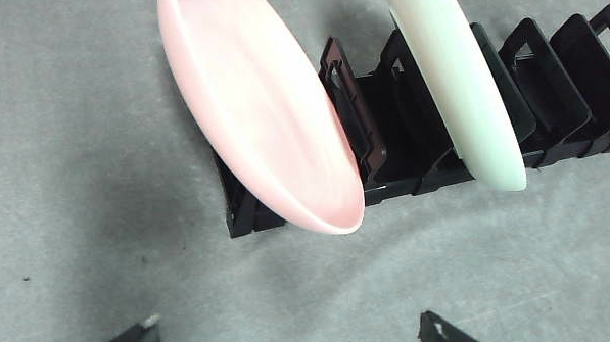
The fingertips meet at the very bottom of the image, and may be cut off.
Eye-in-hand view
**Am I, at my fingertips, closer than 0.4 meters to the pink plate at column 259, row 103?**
yes

